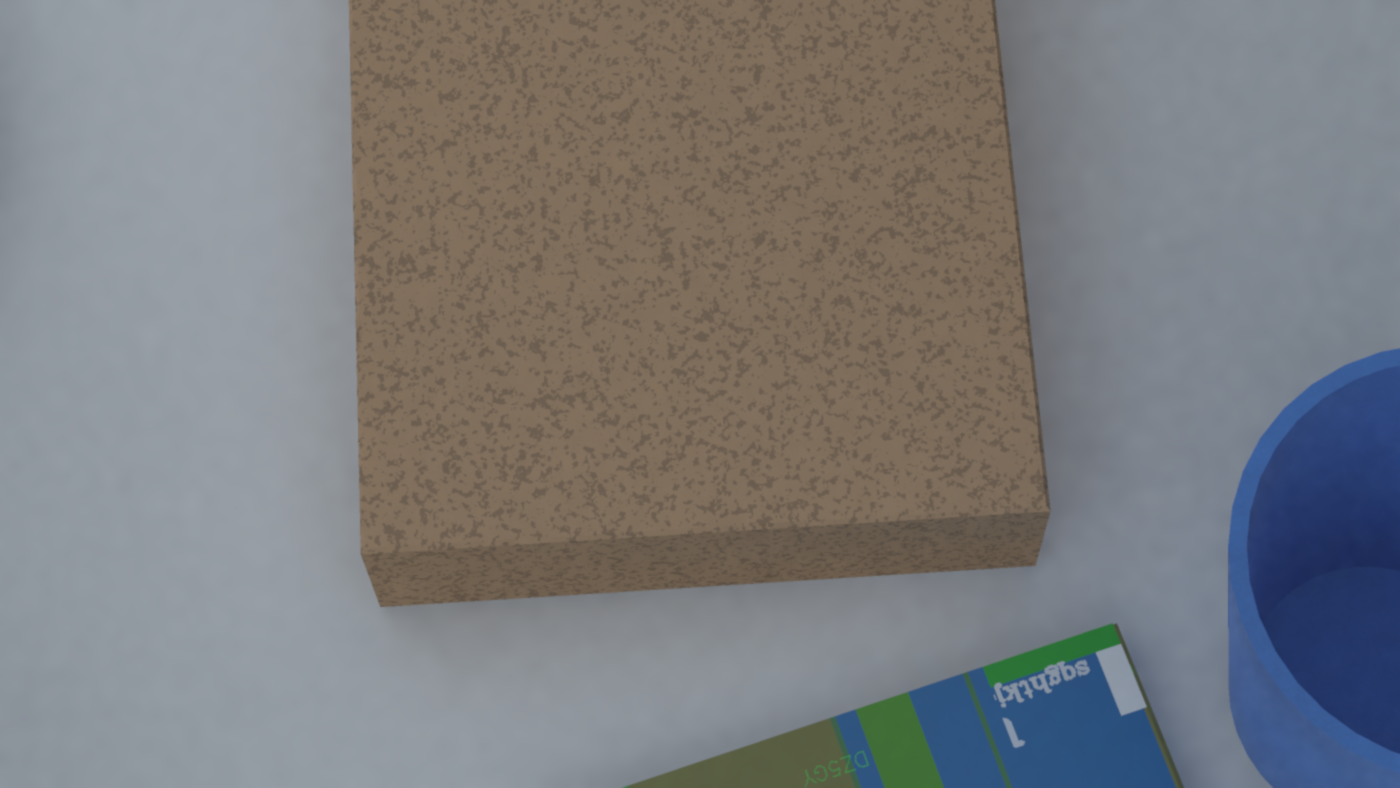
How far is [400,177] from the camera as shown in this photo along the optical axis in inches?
22.76

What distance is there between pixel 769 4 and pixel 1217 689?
0.155 metres

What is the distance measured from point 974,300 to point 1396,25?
121mm

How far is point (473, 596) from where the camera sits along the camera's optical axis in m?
0.578

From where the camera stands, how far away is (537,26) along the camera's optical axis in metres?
0.589

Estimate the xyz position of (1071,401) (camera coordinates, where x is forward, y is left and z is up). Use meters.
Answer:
(0.595, -0.072, -0.001)

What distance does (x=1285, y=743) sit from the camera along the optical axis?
0.522 metres

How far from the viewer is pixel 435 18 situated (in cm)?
59.0

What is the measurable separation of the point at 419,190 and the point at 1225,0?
0.172 meters

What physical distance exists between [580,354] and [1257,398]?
133 mm

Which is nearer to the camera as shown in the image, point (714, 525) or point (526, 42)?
point (714, 525)

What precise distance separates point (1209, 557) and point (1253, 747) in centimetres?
4.3

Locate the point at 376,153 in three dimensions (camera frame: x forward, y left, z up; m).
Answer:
(0.580, 0.061, 0.045)

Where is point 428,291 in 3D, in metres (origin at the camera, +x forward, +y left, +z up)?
(0.569, 0.050, 0.019)

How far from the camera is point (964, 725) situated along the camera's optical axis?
0.561 m

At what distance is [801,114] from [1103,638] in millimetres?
113

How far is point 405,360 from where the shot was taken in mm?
564

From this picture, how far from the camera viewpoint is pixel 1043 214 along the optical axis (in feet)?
1.999

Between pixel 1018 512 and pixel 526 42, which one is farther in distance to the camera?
pixel 526 42

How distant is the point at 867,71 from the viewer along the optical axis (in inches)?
23.02
